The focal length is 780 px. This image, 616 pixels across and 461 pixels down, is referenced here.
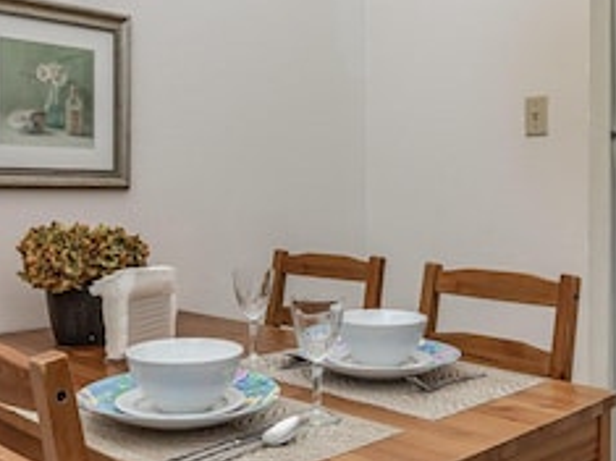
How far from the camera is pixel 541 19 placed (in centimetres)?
221

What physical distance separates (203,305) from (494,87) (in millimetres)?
1069

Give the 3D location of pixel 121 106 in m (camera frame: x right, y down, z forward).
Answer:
(-0.47, -0.31, 1.93)

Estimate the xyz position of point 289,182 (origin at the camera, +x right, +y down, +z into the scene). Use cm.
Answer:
(-6, -15, 238)

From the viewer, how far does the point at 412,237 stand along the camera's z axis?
2.55 metres

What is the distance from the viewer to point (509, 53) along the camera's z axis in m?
2.28

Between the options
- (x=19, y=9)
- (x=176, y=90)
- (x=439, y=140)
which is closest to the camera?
(x=19, y=9)

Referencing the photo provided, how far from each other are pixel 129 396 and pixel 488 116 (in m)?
1.57

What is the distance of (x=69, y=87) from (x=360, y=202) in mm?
1127

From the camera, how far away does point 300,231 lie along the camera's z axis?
242 cm

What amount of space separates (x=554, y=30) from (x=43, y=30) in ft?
4.51

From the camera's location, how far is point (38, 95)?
1.77 m

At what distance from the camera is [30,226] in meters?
1.79

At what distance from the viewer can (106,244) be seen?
1615 millimetres

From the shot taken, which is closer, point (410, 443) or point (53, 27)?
point (410, 443)

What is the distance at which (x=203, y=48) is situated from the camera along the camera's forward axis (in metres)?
2.13

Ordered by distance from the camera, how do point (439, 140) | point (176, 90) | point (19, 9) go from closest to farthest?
point (19, 9), point (176, 90), point (439, 140)

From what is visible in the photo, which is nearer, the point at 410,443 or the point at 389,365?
the point at 410,443

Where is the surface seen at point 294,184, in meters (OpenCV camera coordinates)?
(-0.04, -0.15, 2.40)

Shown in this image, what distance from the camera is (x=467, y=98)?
238 centimetres

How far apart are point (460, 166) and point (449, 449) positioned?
150 centimetres

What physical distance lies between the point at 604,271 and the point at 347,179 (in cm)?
85

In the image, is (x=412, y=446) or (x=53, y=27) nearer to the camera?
(x=412, y=446)
